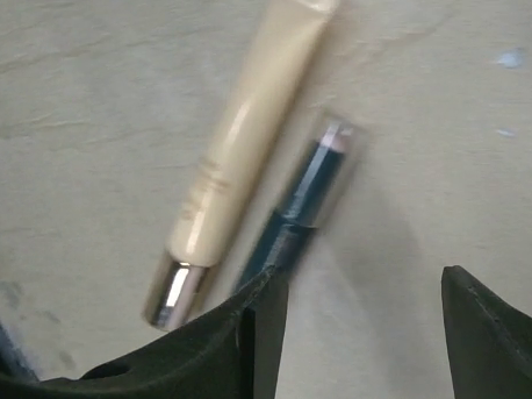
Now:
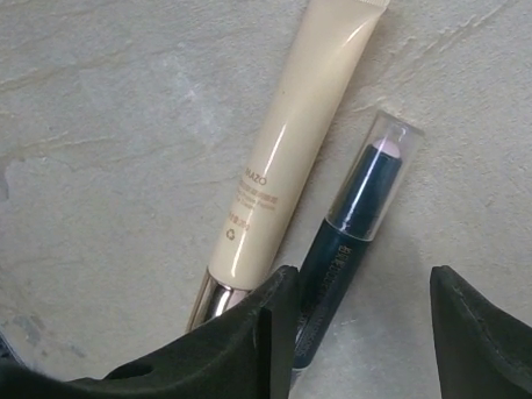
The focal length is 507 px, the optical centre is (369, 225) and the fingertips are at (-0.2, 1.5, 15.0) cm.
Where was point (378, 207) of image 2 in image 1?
[322, 198]
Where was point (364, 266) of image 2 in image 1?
[311, 250]
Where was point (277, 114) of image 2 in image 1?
[232, 108]
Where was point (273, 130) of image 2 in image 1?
[228, 123]
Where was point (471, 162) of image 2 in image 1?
[411, 159]
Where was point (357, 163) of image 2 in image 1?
[302, 157]
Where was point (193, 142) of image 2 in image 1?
[160, 129]
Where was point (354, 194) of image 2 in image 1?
[301, 185]
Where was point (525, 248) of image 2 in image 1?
[460, 242]
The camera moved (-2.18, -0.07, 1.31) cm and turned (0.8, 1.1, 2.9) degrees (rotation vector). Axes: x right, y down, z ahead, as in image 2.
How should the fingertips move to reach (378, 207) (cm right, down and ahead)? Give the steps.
Match in image 1: (322, 198)
Lens distortion: small
Corrected for the turn = (322, 198) rotated by (-0.8, -1.1, -2.9) degrees = (311, 208)
Parallax in x = 311 - 378 = -67 px
Pixels from centre = 311 - 369 = -58 px
Depth = (focal length · move right - pixels from centre · move ahead) / parallax = (507 · (-2.18) - (-58) · 1.31) / (-67) = (-1105.26 - (-75.98)) / (-67) = -1029.28 / (-67) = 15.4 cm
Right of the camera = (x - centre x) · depth / focal length = (378 - 369) · 15.4 / 507 = 0.3 cm
Down from the camera = (y - centre y) · depth / focal length = (207 - 225) · 15.4 / 507 = -0.5 cm
Offset = (right, down, depth) - fingertips = (0.3, -0.5, 15.4) - (-0.2, 1.5, 15.0) = (0.5, -2.0, 0.4) cm
Between the fingers? no
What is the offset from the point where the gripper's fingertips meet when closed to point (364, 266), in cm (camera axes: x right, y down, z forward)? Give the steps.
Match in image 1: (311, 250)
Lens distortion: small
Corrected for the turn = (311, 250) rotated by (-0.8, -1.1, -2.9) degrees = (303, 260)
Parallax in x = 303 - 364 = -61 px
Pixels from centre = 303 - 369 = -66 px
Depth = (focal length · move right - pixels from centre · move ahead) / parallax = (507 · (-2.18) - (-66) · 1.31) / (-61) = (-1105.26 - (-86.46)) / (-61) = -1018.8 / (-61) = 16.7 cm
Right of the camera = (x - centre x) · depth / focal length = (364 - 369) · 16.7 / 507 = -0.2 cm
Down from the camera = (y - centre y) · depth / focal length = (266 - 225) · 16.7 / 507 = 1.4 cm
Offset = (right, down, depth) - fingertips = (-0.2, 1.4, 16.7) - (-0.2, 1.5, 15.0) = (0.0, -0.1, 1.7) cm
Between the fingers? maybe
